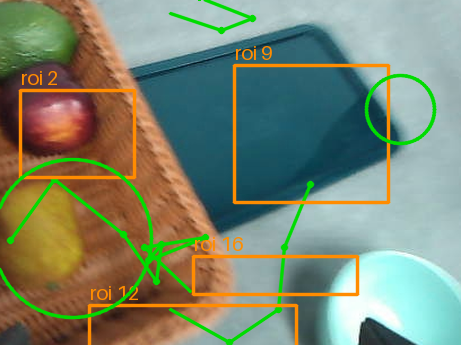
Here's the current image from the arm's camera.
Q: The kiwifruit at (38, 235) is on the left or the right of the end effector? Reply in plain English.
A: Should be left.
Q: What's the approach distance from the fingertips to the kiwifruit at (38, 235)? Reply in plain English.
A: 17.9cm ahead.
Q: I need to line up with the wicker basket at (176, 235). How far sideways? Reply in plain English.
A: For the wicker basket at (176, 235): 1.4cm left.
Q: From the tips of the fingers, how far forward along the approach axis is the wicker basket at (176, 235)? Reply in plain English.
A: Roughly 21.3cm.
